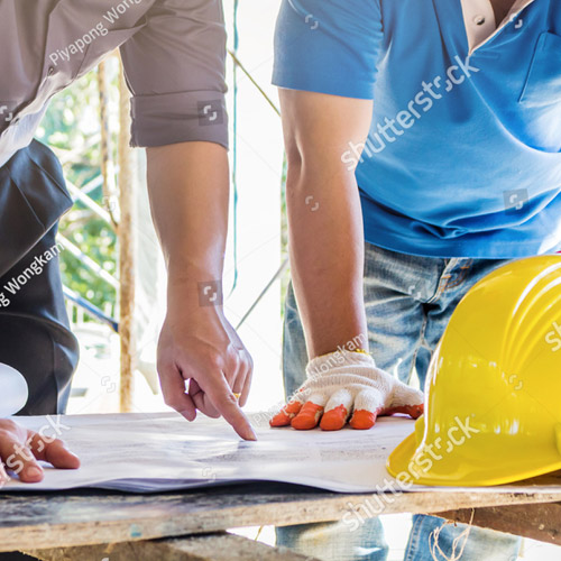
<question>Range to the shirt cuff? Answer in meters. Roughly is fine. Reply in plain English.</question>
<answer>The depth of the shirt cuff is 1.5 m.</answer>
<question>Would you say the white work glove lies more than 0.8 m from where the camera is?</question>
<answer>Yep</answer>
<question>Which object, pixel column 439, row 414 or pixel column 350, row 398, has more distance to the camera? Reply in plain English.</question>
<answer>Seen from the camera, of pixel column 439, row 414 and pixel column 350, row 398 the further one is pixel column 350, row 398.</answer>
